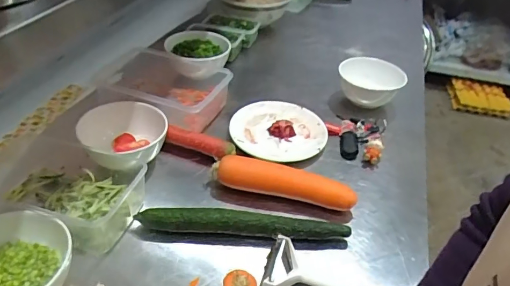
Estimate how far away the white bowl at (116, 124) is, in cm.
64.7
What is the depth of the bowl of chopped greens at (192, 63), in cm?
87.3
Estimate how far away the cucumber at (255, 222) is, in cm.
56.0
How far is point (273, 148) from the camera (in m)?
0.72
